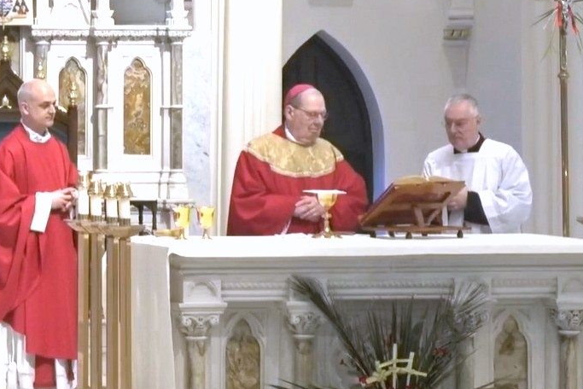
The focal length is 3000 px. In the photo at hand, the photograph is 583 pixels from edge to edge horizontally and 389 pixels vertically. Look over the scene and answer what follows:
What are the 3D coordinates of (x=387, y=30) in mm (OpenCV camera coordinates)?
(910, -1565, 28554)

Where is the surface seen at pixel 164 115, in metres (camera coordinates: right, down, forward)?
(-1.08, -0.67, 25.51)

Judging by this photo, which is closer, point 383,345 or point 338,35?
point 383,345

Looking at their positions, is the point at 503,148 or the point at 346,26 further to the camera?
the point at 346,26

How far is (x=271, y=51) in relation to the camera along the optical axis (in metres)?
22.6

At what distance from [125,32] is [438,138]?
4304mm

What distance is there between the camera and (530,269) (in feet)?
45.7

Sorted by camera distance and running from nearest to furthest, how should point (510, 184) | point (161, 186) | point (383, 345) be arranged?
point (383, 345), point (510, 184), point (161, 186)

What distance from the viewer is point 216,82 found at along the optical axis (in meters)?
22.8

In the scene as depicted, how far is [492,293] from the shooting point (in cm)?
1390

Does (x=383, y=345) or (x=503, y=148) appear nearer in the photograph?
(x=383, y=345)

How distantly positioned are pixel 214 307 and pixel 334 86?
15.9 metres

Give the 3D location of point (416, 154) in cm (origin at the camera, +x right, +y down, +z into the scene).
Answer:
(119, -38, 2852)

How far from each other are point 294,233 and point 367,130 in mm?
12859

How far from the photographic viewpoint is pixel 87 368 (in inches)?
610

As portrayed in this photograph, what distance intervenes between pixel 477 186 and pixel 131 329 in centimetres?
326

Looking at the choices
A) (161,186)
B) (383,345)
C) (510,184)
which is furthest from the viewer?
(161,186)

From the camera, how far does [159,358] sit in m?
13.6

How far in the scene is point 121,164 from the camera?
83.9 feet

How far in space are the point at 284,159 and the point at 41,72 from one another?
8508 mm

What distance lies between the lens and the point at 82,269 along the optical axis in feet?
51.2

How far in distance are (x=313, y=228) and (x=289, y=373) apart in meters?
2.85

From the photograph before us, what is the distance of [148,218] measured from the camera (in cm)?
2599
